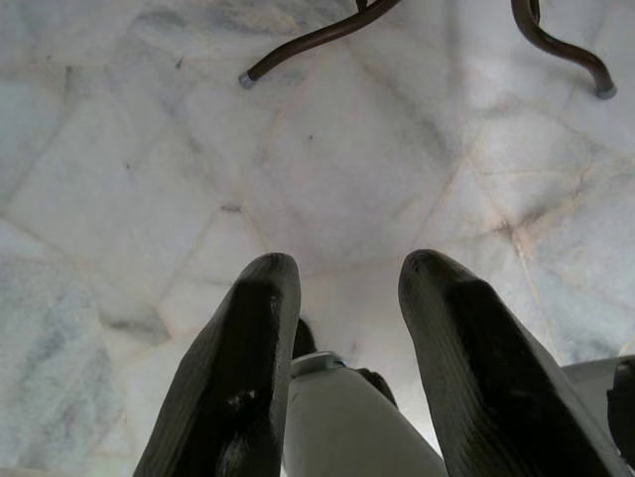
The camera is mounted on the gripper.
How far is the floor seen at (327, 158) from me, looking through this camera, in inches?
27
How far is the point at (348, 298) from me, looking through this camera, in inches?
26
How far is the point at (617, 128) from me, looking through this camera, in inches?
28
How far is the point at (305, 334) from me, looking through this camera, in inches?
26
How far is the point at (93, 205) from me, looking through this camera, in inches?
27
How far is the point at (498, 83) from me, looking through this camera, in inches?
28
